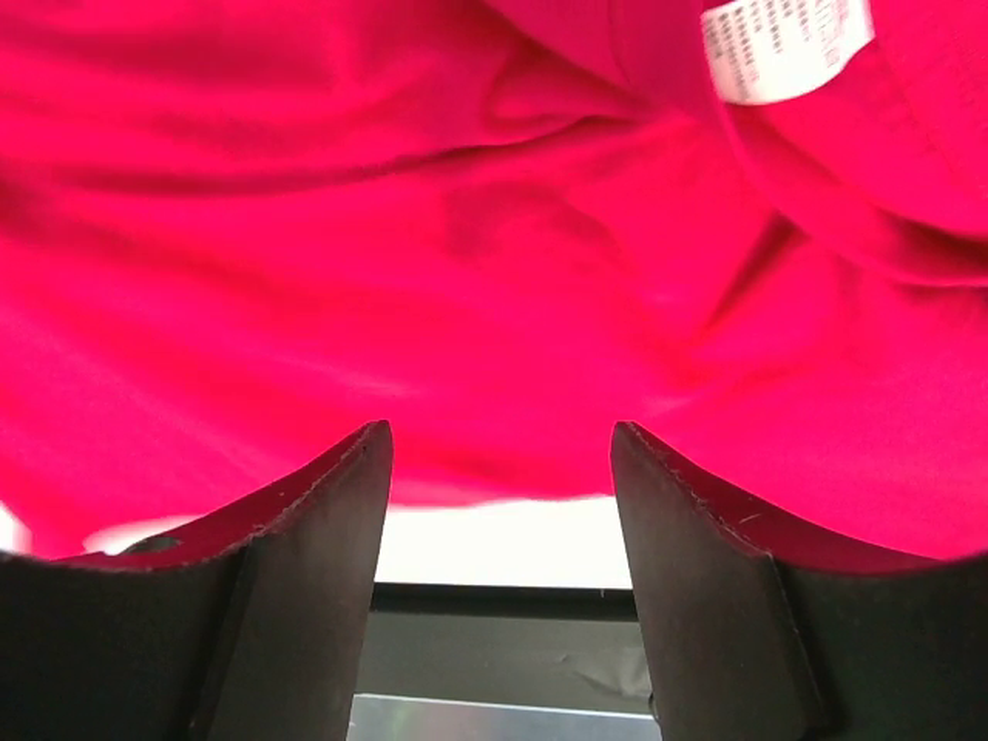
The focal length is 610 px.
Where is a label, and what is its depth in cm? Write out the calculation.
Position in the image: (784, 43)
Edges: (706, 53), (856, 53)
Size in the image = 856 − 706 = 150 px
Actual size ≈ 3.8 cm
Depth = focal length × actual size ÷ size in the image = 610 × 3.8 ÷ 150 = 15.5 cm
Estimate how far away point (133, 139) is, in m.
0.20
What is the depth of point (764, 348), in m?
0.22
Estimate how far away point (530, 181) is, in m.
0.20
